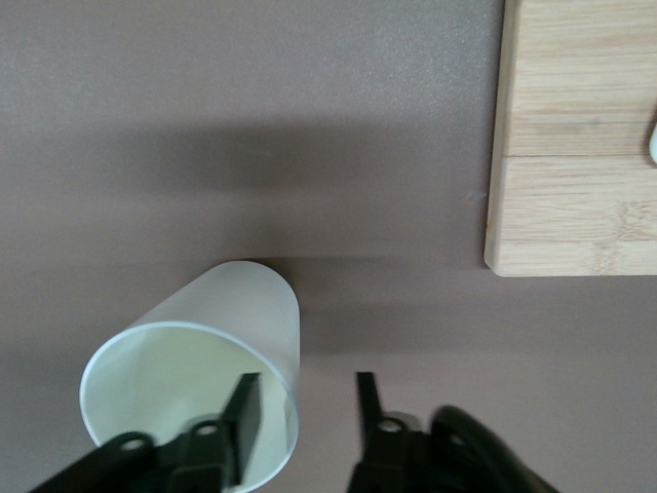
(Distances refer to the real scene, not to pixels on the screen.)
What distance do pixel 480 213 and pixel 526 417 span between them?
0.127 metres

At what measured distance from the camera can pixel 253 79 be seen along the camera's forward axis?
0.573 ft

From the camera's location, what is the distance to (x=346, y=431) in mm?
236

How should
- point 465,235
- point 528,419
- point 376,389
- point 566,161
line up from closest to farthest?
1. point 376,389
2. point 566,161
3. point 465,235
4. point 528,419

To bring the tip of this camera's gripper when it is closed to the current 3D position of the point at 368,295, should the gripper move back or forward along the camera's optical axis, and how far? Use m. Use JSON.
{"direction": "forward", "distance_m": 0.042}

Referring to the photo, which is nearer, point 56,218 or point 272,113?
point 272,113

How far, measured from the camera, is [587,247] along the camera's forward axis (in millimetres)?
176

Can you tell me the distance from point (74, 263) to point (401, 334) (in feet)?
0.583

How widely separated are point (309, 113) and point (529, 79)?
9.1cm

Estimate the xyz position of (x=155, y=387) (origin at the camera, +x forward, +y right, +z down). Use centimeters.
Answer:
(17.3, -7.7, 6.1)

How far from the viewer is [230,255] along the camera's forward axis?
203 millimetres

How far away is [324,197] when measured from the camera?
0.190 meters

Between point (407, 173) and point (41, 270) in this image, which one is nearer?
point (407, 173)

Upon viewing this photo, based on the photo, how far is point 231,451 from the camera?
126 millimetres

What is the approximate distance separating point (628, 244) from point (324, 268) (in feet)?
0.454

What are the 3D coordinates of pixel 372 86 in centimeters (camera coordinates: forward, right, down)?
(17.3, 1.8, -7.1)

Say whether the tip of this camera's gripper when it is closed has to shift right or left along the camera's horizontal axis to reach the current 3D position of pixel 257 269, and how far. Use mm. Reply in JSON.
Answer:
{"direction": "left", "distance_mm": 25}

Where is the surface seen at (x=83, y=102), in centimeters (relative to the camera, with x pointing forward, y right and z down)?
(18.1, -11.4, -6.7)

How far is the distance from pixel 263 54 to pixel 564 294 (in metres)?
0.185

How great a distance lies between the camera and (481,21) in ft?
0.535

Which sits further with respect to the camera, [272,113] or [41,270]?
[41,270]

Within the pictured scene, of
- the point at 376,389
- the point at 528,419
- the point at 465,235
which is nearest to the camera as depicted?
the point at 376,389

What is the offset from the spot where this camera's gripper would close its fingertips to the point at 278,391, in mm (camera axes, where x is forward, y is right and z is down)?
(7, -12, 2)

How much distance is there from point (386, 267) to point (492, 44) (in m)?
0.109

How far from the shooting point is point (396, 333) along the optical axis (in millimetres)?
212

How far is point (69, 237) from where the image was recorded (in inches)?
8.01

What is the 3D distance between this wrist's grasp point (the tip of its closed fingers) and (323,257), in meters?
0.067
